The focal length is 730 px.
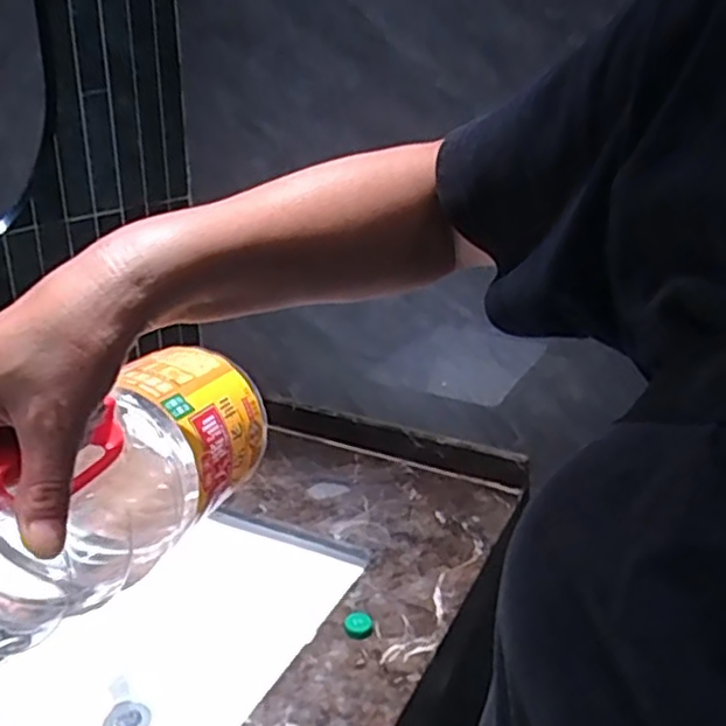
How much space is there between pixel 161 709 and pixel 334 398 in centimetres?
44.3

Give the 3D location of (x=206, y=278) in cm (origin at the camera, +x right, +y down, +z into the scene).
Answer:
(-7.3, -4.0, 34.1)

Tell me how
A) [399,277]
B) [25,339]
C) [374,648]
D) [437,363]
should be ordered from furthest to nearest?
[437,363], [374,648], [399,277], [25,339]

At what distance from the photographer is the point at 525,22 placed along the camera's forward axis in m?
0.73

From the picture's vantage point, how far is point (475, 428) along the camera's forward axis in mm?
965

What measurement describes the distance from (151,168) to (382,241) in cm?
66.4

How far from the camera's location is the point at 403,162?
40.3cm

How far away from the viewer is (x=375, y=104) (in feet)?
2.78

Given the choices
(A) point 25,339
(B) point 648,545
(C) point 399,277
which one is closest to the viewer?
(B) point 648,545

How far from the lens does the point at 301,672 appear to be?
27.14 inches

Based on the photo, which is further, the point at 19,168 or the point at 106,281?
the point at 19,168

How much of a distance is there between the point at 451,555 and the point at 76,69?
0.70 m

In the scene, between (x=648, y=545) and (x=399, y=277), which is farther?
(x=399, y=277)

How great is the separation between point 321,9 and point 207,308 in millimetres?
594

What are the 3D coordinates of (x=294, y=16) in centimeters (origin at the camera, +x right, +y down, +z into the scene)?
(-8.0, -40.4, 84.9)

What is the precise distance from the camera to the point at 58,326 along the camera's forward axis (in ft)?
0.99

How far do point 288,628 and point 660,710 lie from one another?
2.621 ft

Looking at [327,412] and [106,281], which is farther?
[327,412]

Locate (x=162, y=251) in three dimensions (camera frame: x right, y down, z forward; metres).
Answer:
(-0.090, -0.050, 0.326)

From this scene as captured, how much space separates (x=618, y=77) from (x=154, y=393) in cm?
28.4

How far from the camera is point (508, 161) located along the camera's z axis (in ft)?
1.13

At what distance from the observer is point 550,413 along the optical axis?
0.92 meters

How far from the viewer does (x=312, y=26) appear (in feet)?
2.77
